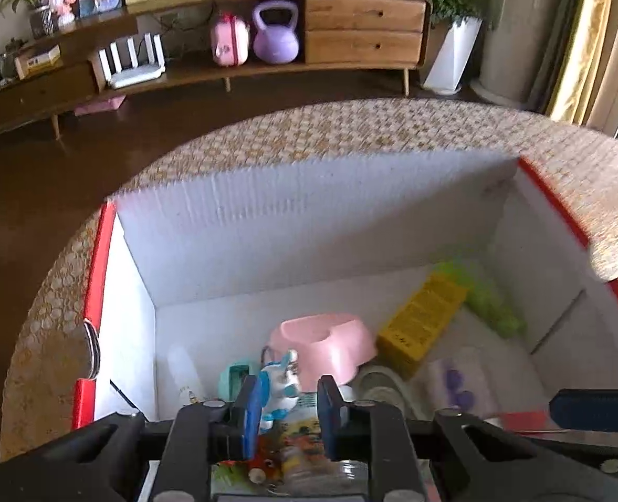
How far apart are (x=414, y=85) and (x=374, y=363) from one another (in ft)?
5.68

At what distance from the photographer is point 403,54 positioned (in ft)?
4.83

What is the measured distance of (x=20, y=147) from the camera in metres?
1.43

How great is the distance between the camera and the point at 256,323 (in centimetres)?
26.8

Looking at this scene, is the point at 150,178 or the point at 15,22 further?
the point at 15,22

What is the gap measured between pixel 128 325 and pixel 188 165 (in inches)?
9.81

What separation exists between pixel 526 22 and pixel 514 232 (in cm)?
167.2

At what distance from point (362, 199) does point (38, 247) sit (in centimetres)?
117.8

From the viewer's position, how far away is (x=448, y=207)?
0.27m

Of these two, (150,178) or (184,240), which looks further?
(150,178)

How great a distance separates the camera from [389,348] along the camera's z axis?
0.23 m

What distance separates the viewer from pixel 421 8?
1.32 metres

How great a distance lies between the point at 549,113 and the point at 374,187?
5.556ft

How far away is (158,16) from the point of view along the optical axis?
4.710ft

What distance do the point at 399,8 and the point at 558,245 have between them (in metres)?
1.47

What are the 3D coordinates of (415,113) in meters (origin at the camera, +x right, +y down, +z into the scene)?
(0.144, -0.188, 0.499)

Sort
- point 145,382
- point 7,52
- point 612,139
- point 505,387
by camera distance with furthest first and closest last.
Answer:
point 7,52 → point 612,139 → point 505,387 → point 145,382

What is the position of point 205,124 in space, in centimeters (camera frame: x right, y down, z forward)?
(-39.7, -50.1, 144.6)

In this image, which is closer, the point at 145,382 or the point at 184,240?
the point at 145,382

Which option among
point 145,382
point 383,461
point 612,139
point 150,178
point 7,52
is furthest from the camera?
point 7,52

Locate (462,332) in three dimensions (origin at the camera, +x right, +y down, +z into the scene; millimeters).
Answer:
(112, 57, 266)

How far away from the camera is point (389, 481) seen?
0.206 feet

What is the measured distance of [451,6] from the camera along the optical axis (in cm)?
132.3
